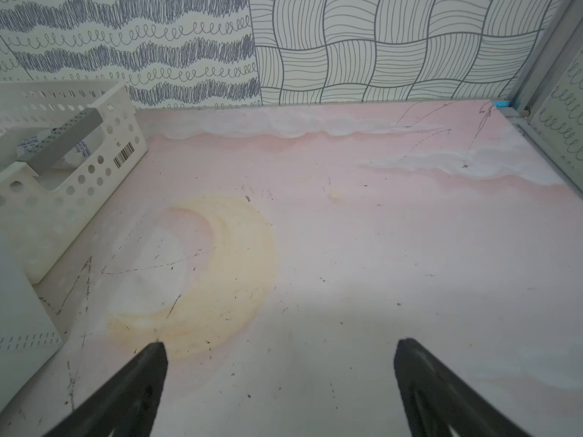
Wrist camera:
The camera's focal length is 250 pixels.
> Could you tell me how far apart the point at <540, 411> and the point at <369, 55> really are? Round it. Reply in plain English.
distance from the point at <540, 411> to the point at <369, 55> is roughly 0.38 m
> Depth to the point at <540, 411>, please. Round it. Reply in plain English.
Along the camera's viewing axis, the point at <540, 411> is 0.14 m out.
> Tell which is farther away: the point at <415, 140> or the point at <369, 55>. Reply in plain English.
Of the point at <415, 140> and the point at <369, 55>, the more remote from the camera is the point at <369, 55>.
